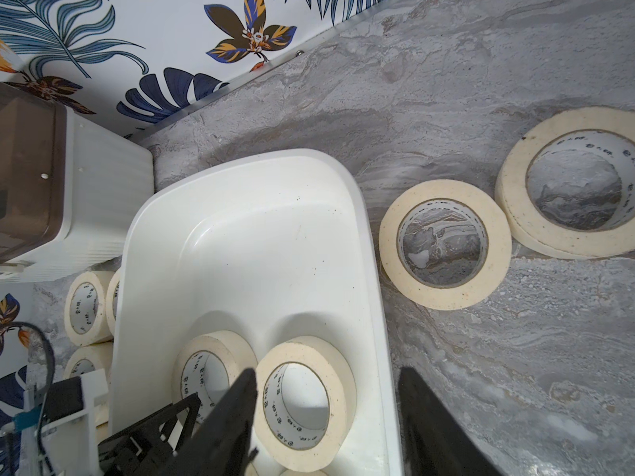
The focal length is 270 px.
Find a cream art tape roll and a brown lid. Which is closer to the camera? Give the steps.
Cream art tape roll: pixel (616, 134), depth ≈ 21.7 cm
Brown lid: pixel (15, 182), depth ≈ 31.8 cm
Comparison: 21.7 < 31.8
Closer: cream art tape roll
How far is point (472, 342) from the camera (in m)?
0.263
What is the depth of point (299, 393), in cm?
32.0
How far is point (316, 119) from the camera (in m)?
0.373
